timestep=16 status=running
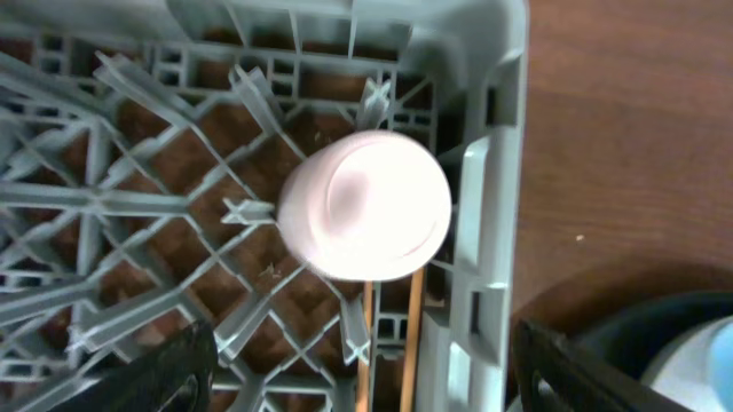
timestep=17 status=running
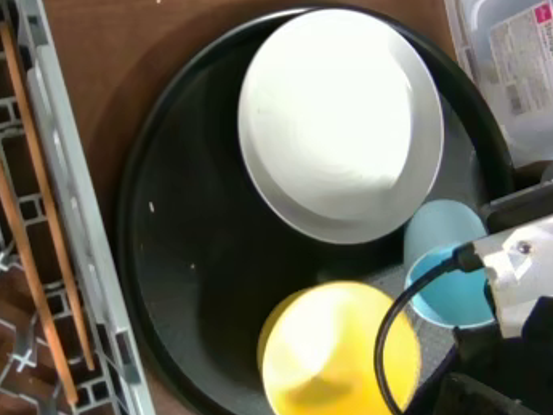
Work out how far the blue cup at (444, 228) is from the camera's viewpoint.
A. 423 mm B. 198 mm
A
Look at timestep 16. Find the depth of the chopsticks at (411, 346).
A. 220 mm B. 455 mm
A
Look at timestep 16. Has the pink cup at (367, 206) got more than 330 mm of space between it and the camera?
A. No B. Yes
A
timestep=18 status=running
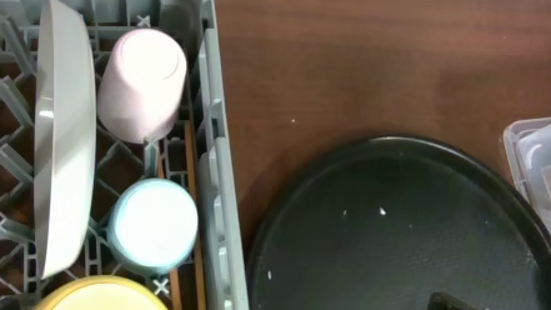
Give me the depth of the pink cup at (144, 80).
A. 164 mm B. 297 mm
B
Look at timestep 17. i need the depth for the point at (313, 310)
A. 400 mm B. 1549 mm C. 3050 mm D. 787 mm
A
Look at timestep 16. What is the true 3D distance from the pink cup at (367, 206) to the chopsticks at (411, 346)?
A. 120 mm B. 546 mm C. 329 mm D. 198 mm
A
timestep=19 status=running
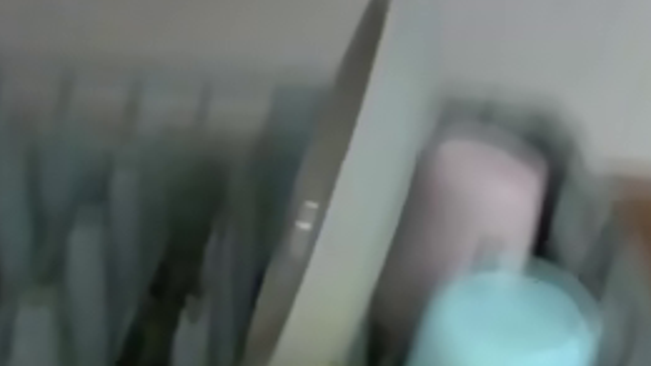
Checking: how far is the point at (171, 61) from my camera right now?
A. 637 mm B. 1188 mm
A
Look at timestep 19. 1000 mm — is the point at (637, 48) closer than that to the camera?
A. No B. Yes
B
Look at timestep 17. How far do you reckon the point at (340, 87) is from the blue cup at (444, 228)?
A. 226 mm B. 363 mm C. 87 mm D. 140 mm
D
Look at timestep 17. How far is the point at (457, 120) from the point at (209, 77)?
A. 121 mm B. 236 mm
B
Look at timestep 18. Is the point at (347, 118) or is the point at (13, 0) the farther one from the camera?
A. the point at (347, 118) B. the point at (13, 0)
A
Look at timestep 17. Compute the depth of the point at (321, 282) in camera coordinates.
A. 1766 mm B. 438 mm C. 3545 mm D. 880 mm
B
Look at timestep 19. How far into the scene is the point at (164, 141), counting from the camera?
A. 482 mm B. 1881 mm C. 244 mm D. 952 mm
A
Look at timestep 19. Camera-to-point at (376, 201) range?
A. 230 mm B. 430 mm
A
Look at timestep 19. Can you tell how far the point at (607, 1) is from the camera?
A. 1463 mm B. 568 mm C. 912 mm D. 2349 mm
B
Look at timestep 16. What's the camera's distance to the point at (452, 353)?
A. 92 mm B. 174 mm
B
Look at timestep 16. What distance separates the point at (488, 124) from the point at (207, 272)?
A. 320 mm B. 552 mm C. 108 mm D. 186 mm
D
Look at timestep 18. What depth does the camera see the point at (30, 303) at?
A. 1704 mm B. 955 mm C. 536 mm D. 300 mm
D
